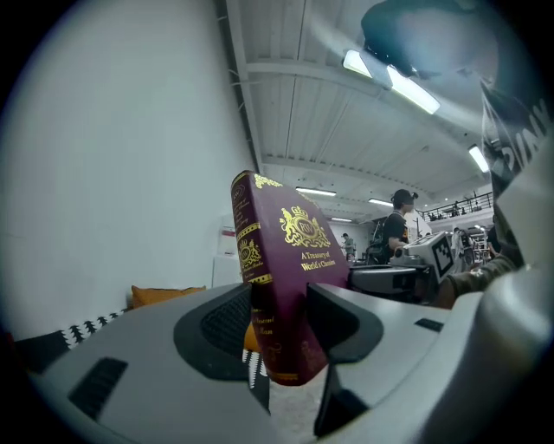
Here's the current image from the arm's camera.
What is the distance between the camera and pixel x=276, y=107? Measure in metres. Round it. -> Estimated at 1.5 m.
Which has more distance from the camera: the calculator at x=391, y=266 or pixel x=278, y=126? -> I don't see any calculator in this image.
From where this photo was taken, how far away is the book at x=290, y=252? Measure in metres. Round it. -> Estimated at 0.1 m.
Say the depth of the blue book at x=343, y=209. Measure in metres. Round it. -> This photo doesn't show any blue book.
